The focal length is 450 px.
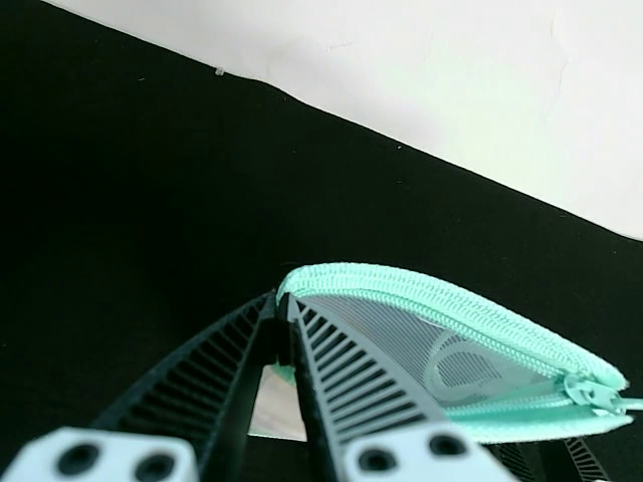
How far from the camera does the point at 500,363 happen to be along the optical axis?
0.157 metres

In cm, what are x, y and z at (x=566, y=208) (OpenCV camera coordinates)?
(13.9, -1.8, 25.7)

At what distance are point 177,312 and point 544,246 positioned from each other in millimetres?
201

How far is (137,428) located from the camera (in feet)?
0.269

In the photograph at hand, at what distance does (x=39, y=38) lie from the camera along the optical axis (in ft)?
0.780

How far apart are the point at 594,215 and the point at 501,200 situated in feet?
0.175

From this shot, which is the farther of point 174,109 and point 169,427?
point 174,109

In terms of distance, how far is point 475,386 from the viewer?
16.0 centimetres

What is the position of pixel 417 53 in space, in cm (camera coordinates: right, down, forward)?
(5.6, -10.6, 25.9)

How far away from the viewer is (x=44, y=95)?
0.767 feet

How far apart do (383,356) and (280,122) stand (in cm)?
17.0

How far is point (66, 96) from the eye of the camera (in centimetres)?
23.6

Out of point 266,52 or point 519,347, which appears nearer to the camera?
point 519,347

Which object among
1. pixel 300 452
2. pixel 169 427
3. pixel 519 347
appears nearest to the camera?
pixel 169 427

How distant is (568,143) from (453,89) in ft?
0.241

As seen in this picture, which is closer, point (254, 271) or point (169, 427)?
point (169, 427)

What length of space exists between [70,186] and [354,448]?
0.212 metres

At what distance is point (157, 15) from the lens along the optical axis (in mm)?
244

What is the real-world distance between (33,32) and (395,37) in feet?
0.638

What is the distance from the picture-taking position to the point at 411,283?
0.508ft

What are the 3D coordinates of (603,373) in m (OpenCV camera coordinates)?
(0.095, 0.045, 0.152)

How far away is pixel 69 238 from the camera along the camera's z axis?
225 millimetres

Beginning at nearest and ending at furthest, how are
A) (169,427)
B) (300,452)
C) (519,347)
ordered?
(169,427) → (519,347) → (300,452)
